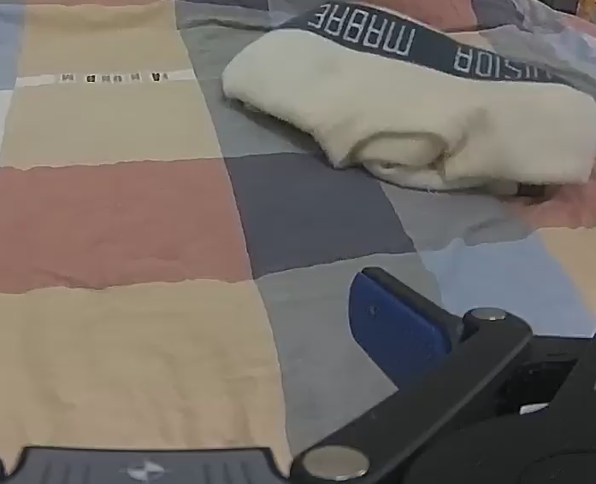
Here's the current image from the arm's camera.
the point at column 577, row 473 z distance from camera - 6.5 centimeters
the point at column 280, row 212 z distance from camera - 63.3 centimeters
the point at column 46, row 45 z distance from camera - 86.8 centimeters
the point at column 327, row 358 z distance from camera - 49.3 centimeters
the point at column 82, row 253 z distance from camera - 54.7 centimeters
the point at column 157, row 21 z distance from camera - 96.3 centimeters
